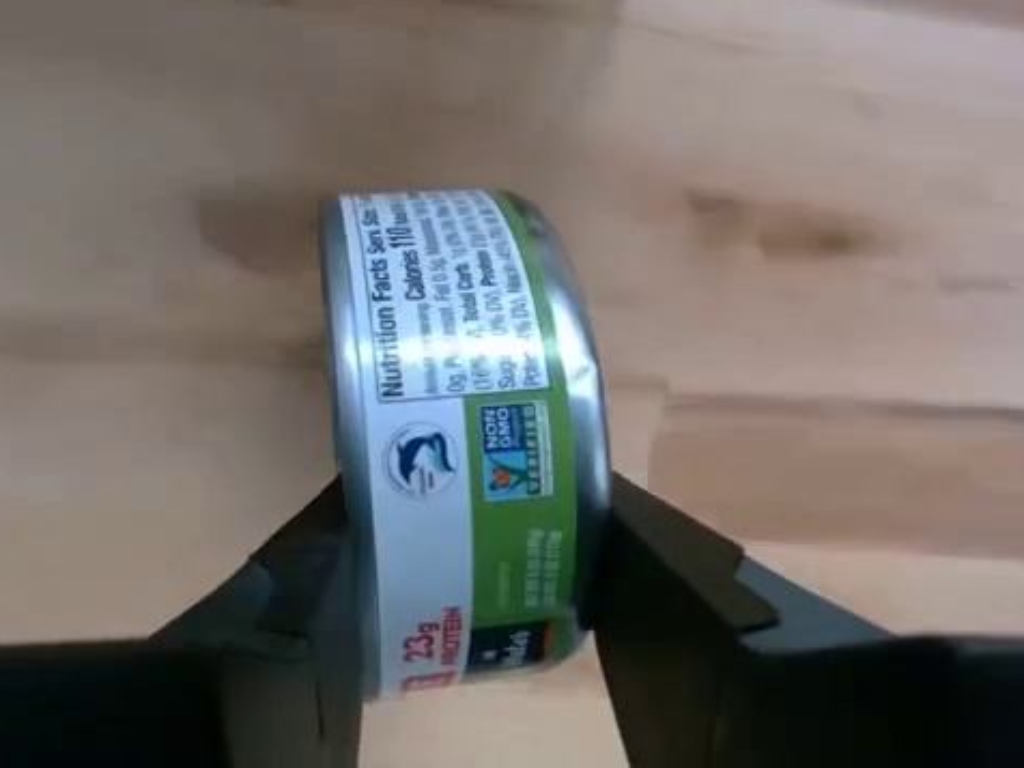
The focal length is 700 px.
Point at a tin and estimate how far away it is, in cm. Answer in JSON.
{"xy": [459, 403], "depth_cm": 8.9}
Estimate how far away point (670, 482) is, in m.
0.18
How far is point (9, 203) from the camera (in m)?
0.15
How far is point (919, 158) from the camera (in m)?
0.17
